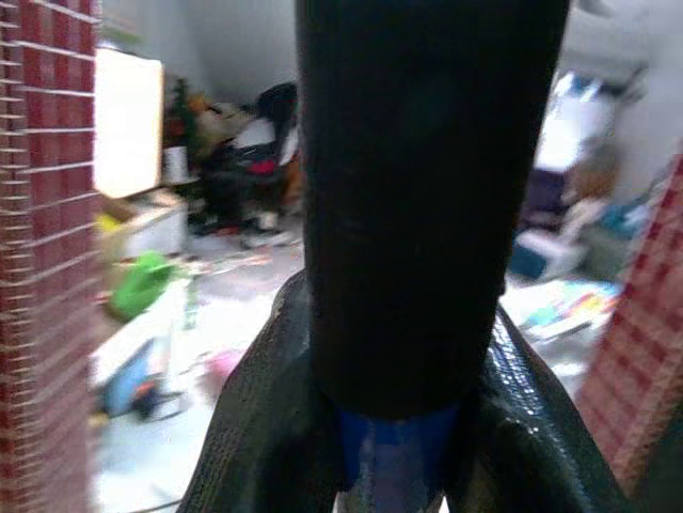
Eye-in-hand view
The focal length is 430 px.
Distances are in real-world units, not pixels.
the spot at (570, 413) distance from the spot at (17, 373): 711mm
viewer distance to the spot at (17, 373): 578mm
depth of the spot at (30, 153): 512mm
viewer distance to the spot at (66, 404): 692mm
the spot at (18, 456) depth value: 620mm
